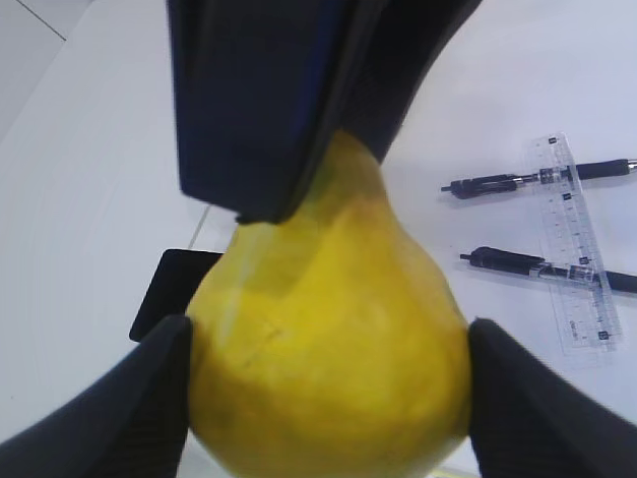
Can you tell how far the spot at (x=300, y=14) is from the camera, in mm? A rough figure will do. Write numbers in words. sixty-three millimetres
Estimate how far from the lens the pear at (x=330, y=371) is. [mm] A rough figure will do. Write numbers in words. ninety millimetres
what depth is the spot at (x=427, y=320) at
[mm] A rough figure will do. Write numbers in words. ninety-nine millimetres
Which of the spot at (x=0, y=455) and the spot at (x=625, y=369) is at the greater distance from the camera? the spot at (x=625, y=369)
